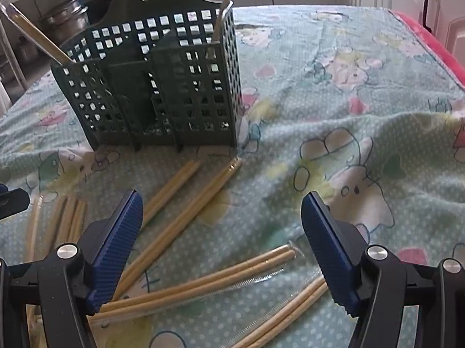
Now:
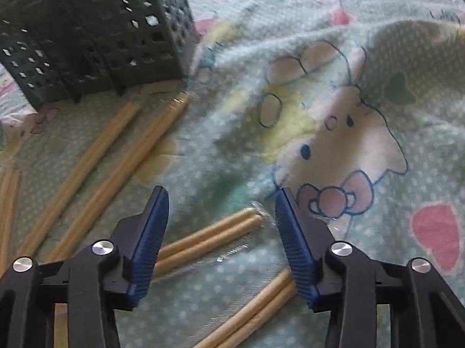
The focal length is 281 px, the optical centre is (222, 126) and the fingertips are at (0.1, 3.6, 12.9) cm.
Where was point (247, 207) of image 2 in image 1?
[285, 244]
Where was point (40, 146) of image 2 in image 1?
[105, 183]
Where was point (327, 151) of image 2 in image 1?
[341, 210]
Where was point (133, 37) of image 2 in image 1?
[199, 107]
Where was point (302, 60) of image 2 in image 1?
[326, 142]
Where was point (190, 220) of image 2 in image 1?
[245, 251]
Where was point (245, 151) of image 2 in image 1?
[283, 206]
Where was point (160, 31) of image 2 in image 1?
[225, 107]
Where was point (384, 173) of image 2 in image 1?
[377, 226]
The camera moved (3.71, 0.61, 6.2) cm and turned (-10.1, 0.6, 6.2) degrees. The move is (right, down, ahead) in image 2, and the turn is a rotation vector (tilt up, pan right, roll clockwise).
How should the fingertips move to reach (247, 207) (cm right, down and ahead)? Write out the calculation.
Match in image 1: (285, 244)
Lens distortion: too large to triangulate
Depth ≈ 13.2 cm
Right of the camera ≈ 1.2 cm
Down from the camera ≈ 4.0 cm
Offset = (right, down, depth) − fingertips = (1.2, 4.0, 13.2) − (0.1, 3.6, 12.9) = (1.1, 0.4, 0.3) cm
Between the fingers? yes
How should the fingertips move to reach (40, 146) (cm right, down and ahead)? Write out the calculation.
Match in image 1: (105, 183)
Lens distortion: too large to triangulate
Depth ≈ 19.5 cm
Right of the camera ≈ -14.9 cm
Down from the camera ≈ 1.7 cm
Offset = (right, down, depth) − fingertips = (-14.9, 1.7, 19.5) − (0.1, 3.6, 12.9) = (-15.0, -1.9, 6.6) cm
Between the fingers? no
